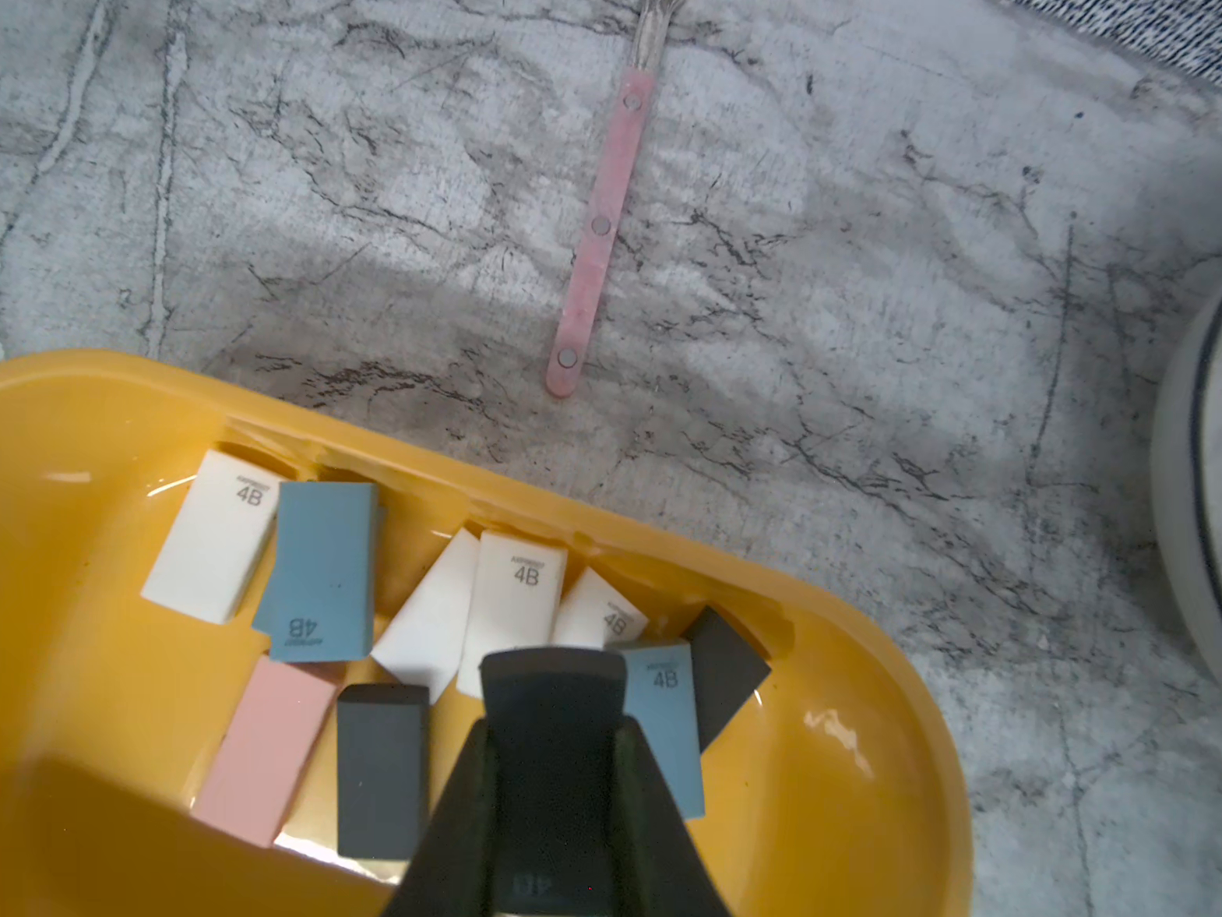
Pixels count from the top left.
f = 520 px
Side to side, the width of the black eraser seen at (380, 712) is about 25 mm.
